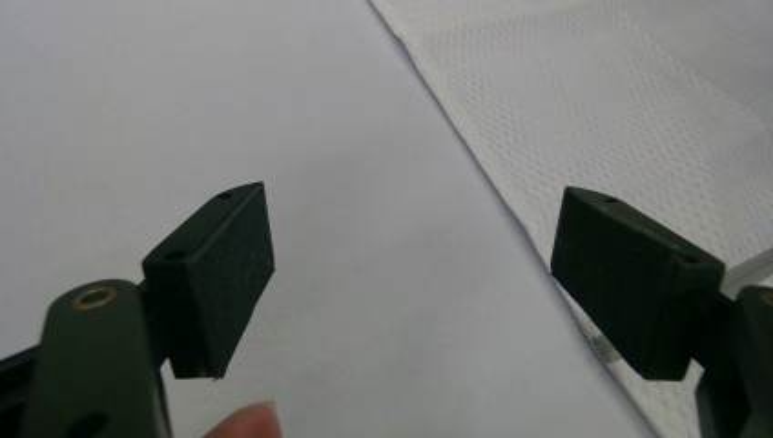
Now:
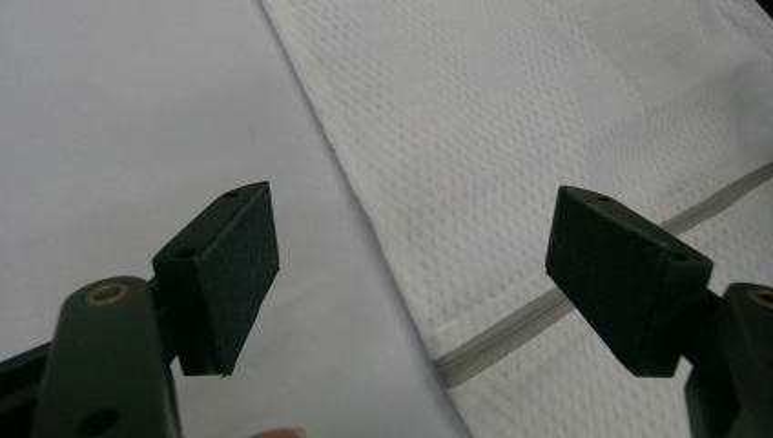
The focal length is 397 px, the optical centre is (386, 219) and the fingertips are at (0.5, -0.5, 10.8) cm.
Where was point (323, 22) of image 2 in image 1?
[464, 79]
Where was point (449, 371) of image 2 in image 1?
[605, 349]
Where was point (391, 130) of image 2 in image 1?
[528, 158]
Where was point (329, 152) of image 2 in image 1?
[482, 176]
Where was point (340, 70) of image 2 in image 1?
[481, 114]
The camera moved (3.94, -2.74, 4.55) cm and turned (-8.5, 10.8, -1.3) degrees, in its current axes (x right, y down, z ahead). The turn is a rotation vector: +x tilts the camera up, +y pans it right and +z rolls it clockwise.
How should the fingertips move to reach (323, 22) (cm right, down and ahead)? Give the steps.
In image 1: (464, 79)
Lens distortion: small
Without the rotation = (464, 79) rotated by (8.5, -10.8, 1.3) degrees = (395, 13)
Parallax in x = 395 - 323 = 72 px
Pixels from centre = 395 - 386 = 9 px
Depth = (focal length * move right - pixels from centre * move ahead) / parallax = (397 * 3.94 - 9 * 4.55) / 72 = (1564.18 - 40.95) / 72 = 1523.23 / 72 = 21.2 cm
Right of the camera = (x - centre x) * depth / focal length = (323 - 386) * 21.2 / 397 = -3.4 cm
Down from the camera = (y - centre y) * depth / focal length = (22 - 219) * 21.2 / 397 = -10.5 cm
Offset = (right, down, depth) - fingertips = (-3.4, -10.5, 21.2) - (0.5, -0.5, 10.8) = (-3.9, -10.0, 10.4) cm
Between the fingers? no
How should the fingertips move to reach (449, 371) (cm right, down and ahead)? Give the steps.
In image 1: (605, 349)
Lens distortion: small
Without the rotation = (605, 349) rotated by (8.5, -10.8, 1.3) degrees = (508, 282)
Parallax in y = 282 - 371 = -89 px
Pixels from centre = 282 - 219 = 63 px
Depth = (focal length * move down - pixels from centre * move ahead) / parallax = (397 * (-2.74) - 63 * 4.55) / (-89) = (-1087.78 - 286.65) / (-89) = -1374.43 / (-89) = 15.4 cm
Right of the camera = (x - centre x) * depth / focal length = (449 - 386) * 15.4 / 397 = 2.4 cm
Down from the camera = (y - centre y) * depth / focal length = (371 - 219) * 15.4 / 397 = 5.9 cm
Offset = (right, down, depth) - fingertips = (2.4, 5.9, 15.4) - (0.5, -0.5, 10.8) = (1.9, 6.4, 4.6) cm
Between the fingers? no
